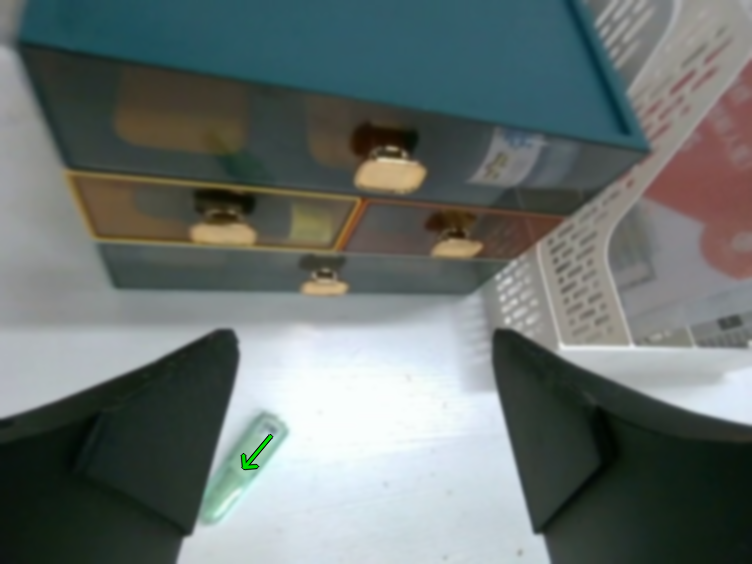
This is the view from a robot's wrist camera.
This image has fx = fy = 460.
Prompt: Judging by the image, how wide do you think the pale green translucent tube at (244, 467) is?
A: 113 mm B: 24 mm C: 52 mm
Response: B

